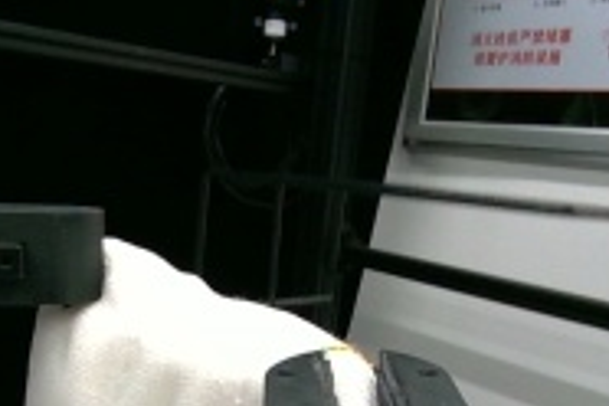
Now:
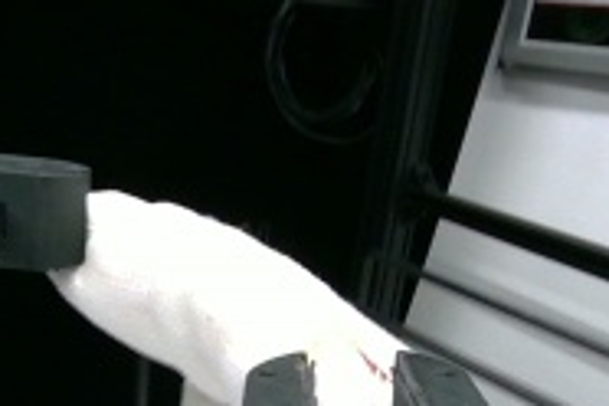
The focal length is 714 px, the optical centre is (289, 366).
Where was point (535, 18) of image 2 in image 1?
[431, 102]
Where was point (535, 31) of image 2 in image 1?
[432, 113]
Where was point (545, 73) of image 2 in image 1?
[442, 147]
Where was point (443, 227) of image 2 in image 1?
[367, 277]
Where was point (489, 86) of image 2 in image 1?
[397, 160]
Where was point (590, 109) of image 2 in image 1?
[484, 174]
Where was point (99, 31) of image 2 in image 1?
[58, 109]
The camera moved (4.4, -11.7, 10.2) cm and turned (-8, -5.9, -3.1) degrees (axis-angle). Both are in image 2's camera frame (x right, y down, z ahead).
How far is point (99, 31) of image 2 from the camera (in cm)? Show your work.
In image 1: (58, 109)
Lens distortion: small
Without the rotation = (58, 109) rotated by (8, 5.9, 3.1) degrees = (142, -12)
Shift in x = 142 - 99 = 43 px
Pixels from centre = 142 - 289 = -147 px
Depth = (focal length × move right - pixels from centre × move ahead) / shift = (714 × 4.4 - (-147) × 10.2) / 43 = (3141.6 - (-1499.4)) / 43 = 4641 / 43 = 107.9 cm
